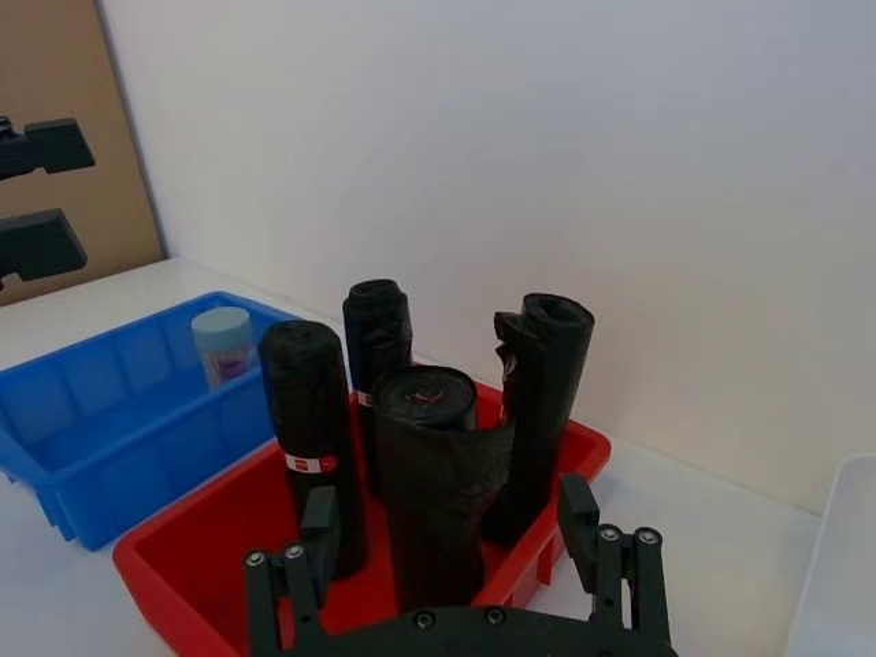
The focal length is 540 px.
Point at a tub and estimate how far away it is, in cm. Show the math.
Location: (222, 345)
Endpoints: (199, 352), (254, 337)
Size in the image = √((254 - 199)² + (352 - 337)²) = 57 px
True size ≈ 4.9 cm
Depth = focal length · true size / size in the image = 540 · 4.9 / 57 = 46.4 cm
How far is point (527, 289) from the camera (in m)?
0.470
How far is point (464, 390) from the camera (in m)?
0.235
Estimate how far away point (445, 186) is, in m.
0.482
